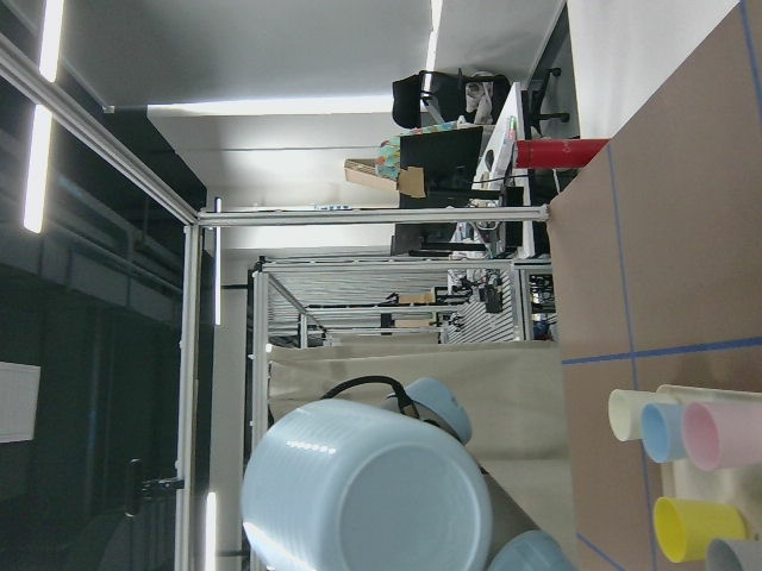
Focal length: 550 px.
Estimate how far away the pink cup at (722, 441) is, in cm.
58.3
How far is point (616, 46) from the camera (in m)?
1.217
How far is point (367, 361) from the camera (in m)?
1.916
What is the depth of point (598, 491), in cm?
113.9
